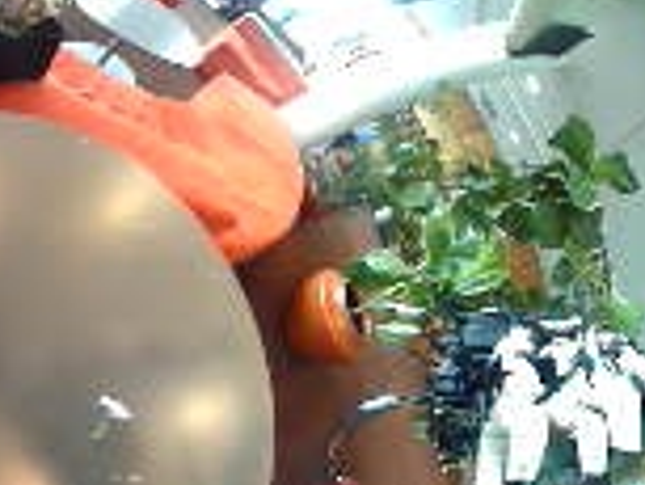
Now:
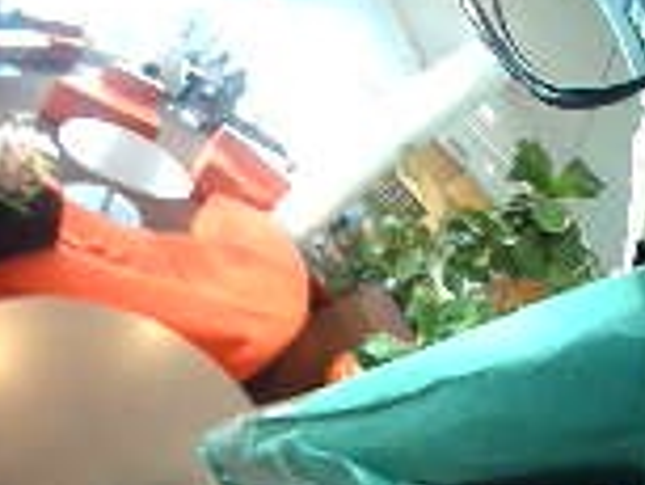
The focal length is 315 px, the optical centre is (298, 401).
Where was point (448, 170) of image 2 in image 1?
[472, 121]
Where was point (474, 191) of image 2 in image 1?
[493, 151]
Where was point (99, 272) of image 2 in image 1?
[83, 117]
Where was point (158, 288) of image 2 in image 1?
[148, 141]
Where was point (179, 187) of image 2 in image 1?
[186, 57]
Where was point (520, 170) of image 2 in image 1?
[561, 140]
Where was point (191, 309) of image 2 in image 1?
[177, 176]
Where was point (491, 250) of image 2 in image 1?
[505, 205]
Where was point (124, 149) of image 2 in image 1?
[138, 12]
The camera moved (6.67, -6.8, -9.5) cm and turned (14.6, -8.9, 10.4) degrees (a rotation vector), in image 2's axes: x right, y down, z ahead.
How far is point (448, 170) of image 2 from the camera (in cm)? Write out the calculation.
Same point in image 1: (472, 121)
Lens distortion: too large to triangulate
Depth ≈ 539.1 cm
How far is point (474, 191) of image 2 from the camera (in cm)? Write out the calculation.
Same point in image 1: (493, 151)
Lens distortion: too large to triangulate
Depth ≈ 528.1 cm
